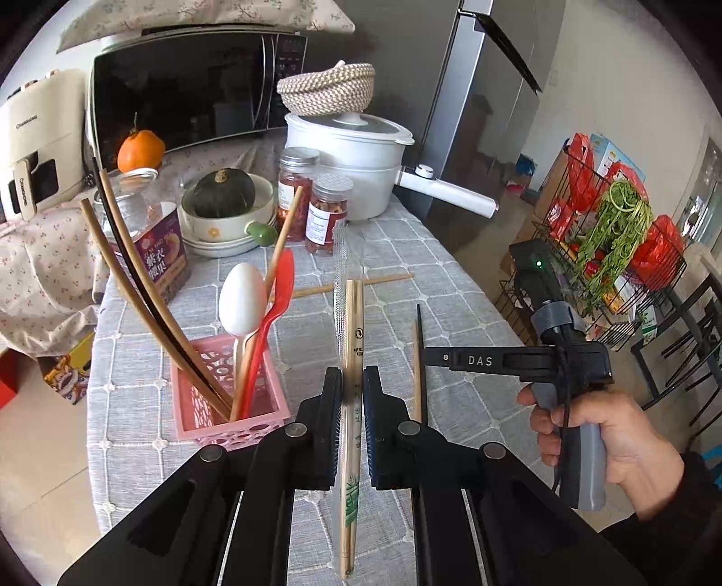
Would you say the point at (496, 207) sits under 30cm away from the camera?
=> No.
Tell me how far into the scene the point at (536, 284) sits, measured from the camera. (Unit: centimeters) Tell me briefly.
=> From the lens, the point at (536, 284) is about 18.5cm away.
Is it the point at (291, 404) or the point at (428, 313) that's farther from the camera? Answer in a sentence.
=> Depth comparison of the point at (291, 404) and the point at (428, 313): the farther is the point at (428, 313).
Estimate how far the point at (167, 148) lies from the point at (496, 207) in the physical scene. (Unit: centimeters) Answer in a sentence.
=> The direct distance between the point at (496, 207) and the point at (167, 148) works out to 66.2cm.
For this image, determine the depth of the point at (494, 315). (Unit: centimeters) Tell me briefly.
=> From the lens, the point at (494, 315) is about 40.9cm away.
